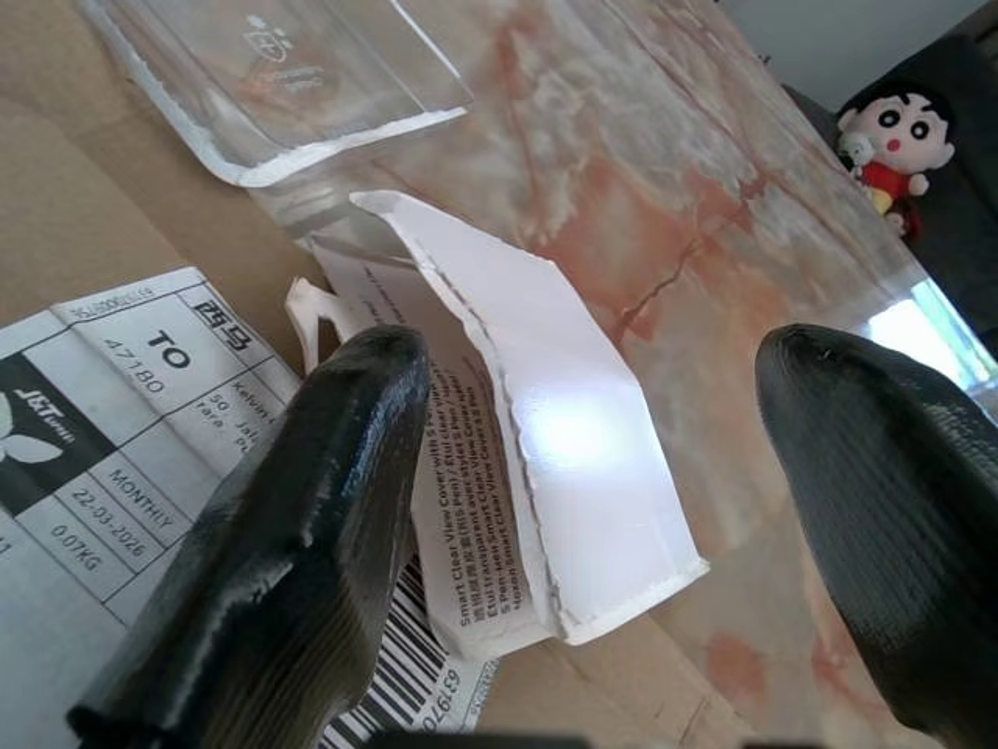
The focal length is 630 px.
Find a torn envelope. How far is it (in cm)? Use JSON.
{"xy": [552, 531], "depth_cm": 10.8}
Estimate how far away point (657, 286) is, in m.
0.24
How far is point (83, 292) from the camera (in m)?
0.10
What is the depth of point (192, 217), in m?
0.12
